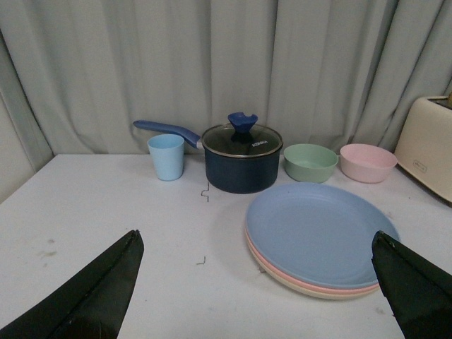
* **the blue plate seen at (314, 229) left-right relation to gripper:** Right.
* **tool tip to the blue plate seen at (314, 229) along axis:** 11 in.
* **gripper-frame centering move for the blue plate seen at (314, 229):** Right: 5 in, then down: 10 in.
